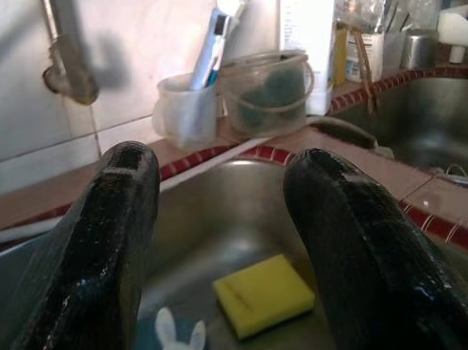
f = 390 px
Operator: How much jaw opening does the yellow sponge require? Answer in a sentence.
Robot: A grasp on the yellow sponge requires a jaw opening of about 3.8 inches.
